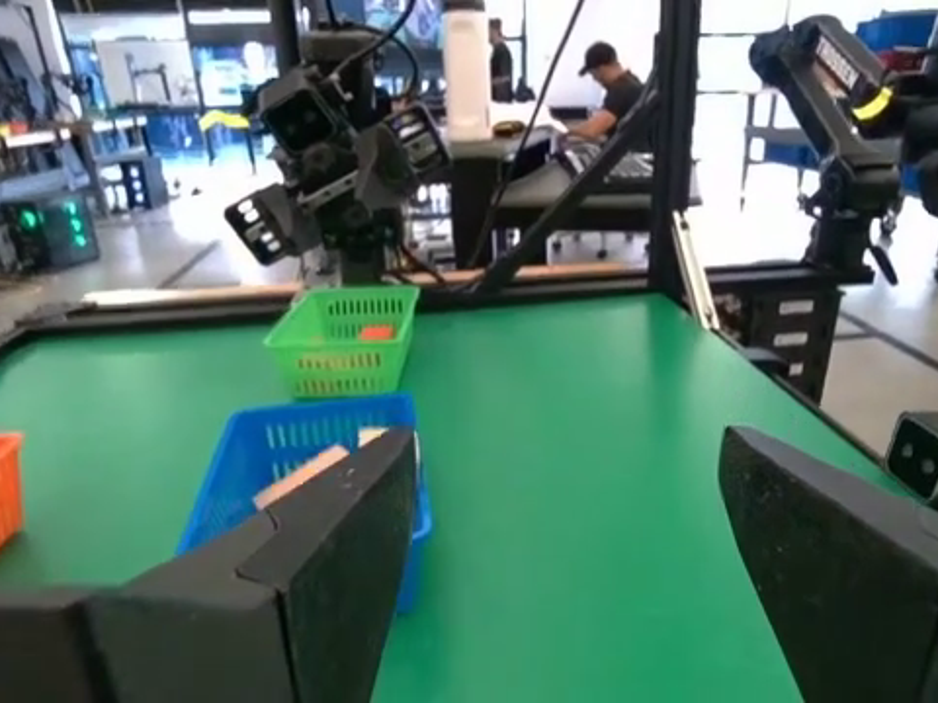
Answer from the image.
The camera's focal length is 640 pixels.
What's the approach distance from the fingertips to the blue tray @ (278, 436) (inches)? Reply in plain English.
Only counting the approach direction, the blue tray @ (278, 436) is forward of the fingertip plane by 10.5 in.
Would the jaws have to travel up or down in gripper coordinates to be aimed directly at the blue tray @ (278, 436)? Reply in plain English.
In gripper coordinates, pointing straight at the blue tray @ (278, 436) requires the gripper to move down.
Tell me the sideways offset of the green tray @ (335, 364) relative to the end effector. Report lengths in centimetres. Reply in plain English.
To line the gripper up with the green tray @ (335, 364), it needs to move 15.6 cm to the left.
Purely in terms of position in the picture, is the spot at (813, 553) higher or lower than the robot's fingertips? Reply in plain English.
In the picture, the spot at (813, 553) appears lower than the robot's fingertips.
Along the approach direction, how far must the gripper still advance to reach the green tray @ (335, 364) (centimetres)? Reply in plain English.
The forward offset of the green tray @ (335, 364) from the gripper's fingertips along the gripper's axis is 38.9 cm.
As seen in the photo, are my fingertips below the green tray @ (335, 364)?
Yes.
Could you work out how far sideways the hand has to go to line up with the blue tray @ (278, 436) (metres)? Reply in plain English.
Laterally, the blue tray @ (278, 436) lies away from the gripper tips by 0.160 m to the left.
